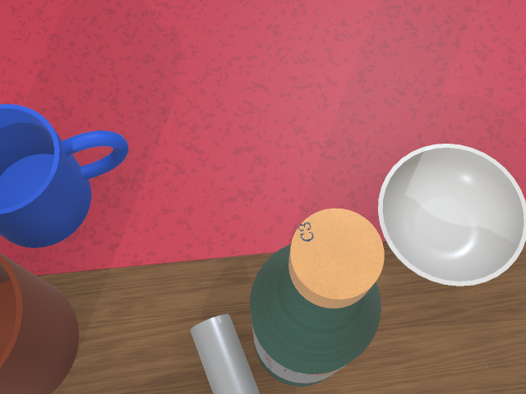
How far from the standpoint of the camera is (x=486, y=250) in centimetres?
43.2

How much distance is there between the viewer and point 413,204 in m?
0.448

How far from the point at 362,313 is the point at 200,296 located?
191 mm

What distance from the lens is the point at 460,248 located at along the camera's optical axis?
1.435 ft

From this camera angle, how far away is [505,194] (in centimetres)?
43.2

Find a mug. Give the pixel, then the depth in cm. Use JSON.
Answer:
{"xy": [32, 169], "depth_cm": 45.7}

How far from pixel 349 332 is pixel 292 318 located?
0.026 m

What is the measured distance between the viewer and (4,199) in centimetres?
45.0

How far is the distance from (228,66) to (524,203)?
0.234 metres

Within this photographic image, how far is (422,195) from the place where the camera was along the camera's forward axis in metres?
0.450

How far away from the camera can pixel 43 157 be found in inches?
18.12

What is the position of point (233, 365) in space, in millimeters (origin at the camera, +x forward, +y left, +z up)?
(392, 18, -103)

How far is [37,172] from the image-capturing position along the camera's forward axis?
45.6 centimetres

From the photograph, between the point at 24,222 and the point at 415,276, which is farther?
the point at 415,276

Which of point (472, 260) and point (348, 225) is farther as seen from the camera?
point (472, 260)

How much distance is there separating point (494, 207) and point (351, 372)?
14.9cm

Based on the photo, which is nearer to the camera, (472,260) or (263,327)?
(263,327)

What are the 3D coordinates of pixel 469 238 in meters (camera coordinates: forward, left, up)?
(0.440, -0.142, -0.029)
